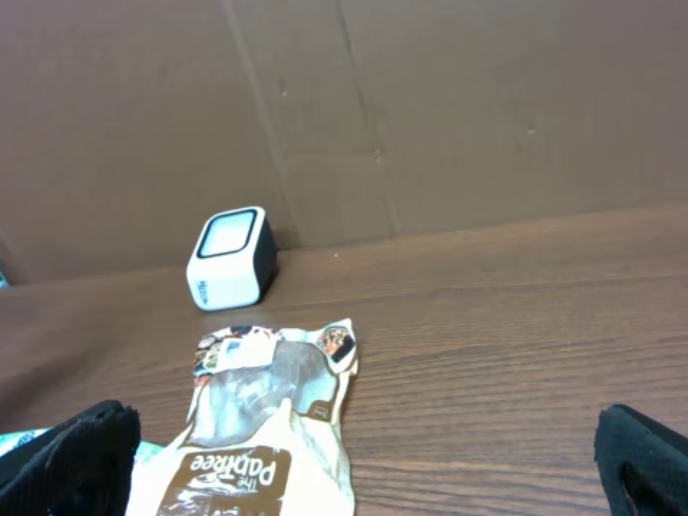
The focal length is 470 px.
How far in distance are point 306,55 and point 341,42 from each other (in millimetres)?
49

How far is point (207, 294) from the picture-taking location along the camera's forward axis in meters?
0.58

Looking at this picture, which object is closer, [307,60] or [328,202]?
[307,60]

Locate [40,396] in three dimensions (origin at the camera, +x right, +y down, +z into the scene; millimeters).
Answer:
(-324, 149, 520)

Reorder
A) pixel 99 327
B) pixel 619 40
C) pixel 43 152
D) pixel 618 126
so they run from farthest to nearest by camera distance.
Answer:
pixel 43 152 > pixel 99 327 > pixel 618 126 > pixel 619 40

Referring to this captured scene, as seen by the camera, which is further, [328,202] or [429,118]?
[328,202]

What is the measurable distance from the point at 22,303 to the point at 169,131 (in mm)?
419

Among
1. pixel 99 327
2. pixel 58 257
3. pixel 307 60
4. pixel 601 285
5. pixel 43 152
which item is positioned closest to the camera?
pixel 601 285

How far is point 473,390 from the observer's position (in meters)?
0.35

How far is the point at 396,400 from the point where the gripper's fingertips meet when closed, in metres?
0.28

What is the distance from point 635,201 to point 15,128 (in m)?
0.92

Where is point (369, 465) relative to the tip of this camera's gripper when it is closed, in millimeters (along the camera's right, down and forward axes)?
(11, 106, 220)

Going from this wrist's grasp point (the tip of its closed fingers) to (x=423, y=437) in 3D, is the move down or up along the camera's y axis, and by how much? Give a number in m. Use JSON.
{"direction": "down", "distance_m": 0.092}

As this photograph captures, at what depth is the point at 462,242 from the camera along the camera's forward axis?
582 mm

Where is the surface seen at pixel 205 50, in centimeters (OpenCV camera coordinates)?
(-17.7, -26.7, 60.9)

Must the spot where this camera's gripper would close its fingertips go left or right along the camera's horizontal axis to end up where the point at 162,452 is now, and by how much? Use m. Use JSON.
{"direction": "left", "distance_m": 0.135}

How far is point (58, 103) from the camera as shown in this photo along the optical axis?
0.72 meters

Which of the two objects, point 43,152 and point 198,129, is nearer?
point 198,129

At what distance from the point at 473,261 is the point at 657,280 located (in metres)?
0.19

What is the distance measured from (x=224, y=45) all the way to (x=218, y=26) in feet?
0.07

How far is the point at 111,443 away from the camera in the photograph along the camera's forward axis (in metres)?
0.09

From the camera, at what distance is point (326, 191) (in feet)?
2.16

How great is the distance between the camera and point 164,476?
291 mm

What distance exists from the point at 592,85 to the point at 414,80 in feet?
0.66

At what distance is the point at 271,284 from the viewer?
620 millimetres

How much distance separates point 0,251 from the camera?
94.6cm

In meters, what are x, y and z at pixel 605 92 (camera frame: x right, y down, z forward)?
(0.293, -0.185, 0.497)
